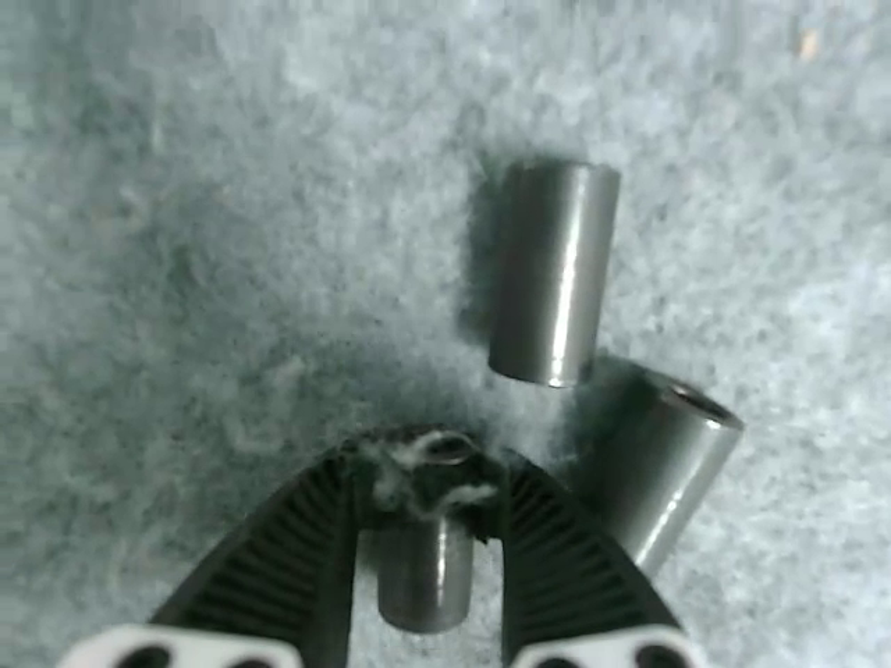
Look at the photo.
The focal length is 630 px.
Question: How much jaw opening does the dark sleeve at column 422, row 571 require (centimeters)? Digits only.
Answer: 1.7

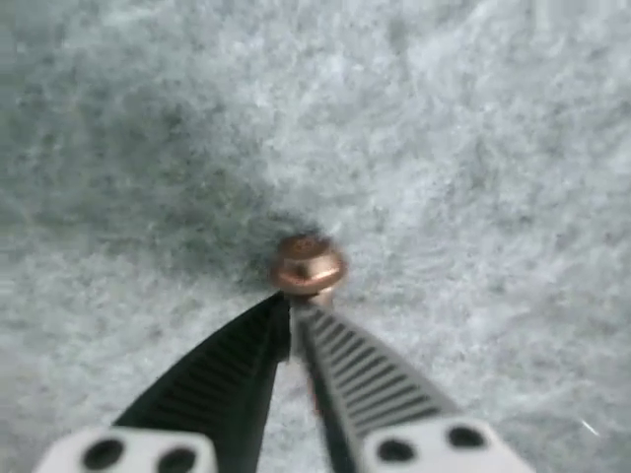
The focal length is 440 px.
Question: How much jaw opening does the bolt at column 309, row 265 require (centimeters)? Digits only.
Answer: 1.9

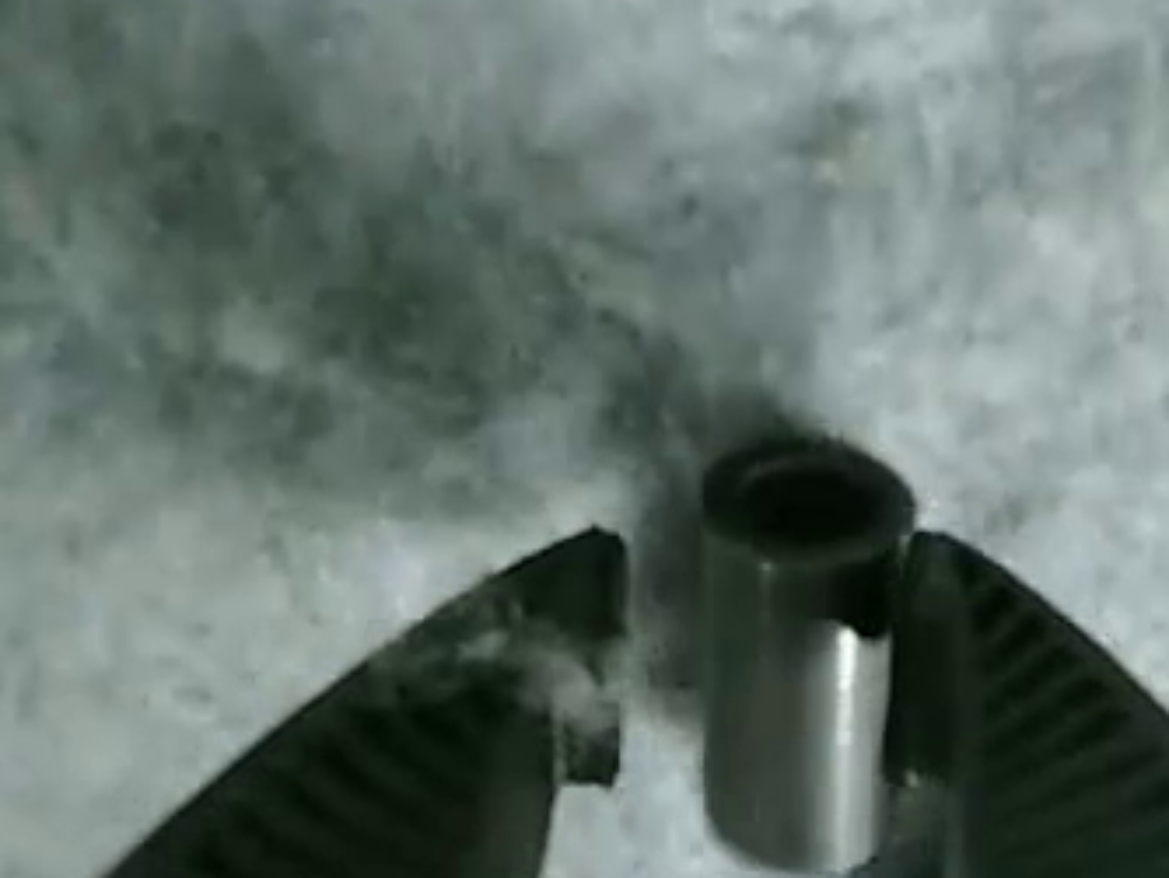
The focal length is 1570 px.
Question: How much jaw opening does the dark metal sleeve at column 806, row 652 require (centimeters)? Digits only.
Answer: 1.4

